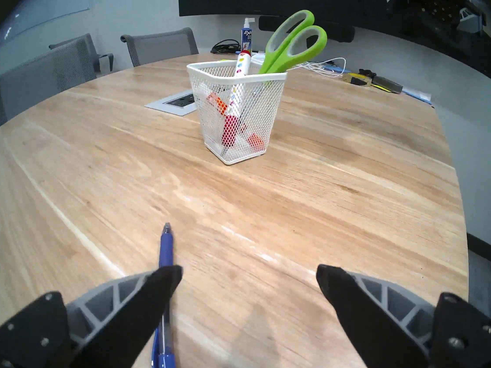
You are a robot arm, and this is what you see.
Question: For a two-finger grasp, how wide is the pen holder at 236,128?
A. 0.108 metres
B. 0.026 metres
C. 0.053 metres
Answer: A

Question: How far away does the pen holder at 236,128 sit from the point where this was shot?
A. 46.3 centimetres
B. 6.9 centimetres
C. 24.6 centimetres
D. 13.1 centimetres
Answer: C

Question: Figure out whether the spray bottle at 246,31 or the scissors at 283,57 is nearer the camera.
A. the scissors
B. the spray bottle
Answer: A

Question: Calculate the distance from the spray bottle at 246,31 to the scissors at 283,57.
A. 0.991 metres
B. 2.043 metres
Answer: A

